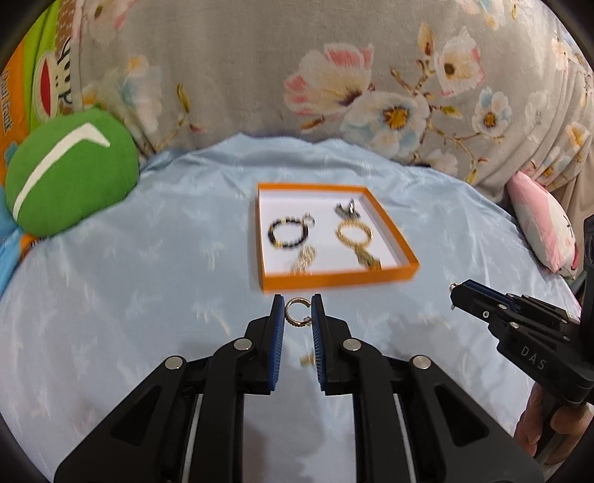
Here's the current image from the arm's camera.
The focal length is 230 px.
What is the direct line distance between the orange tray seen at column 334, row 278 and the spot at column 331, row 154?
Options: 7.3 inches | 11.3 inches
11.3 inches
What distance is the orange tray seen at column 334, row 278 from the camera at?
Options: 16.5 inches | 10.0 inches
10.0 inches
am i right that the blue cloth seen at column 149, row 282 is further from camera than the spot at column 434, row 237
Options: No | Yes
No
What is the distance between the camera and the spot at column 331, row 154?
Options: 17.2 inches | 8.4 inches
17.2 inches
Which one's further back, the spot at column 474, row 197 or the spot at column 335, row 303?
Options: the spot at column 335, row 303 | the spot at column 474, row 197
the spot at column 474, row 197
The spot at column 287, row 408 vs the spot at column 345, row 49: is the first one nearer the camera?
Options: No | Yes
Yes
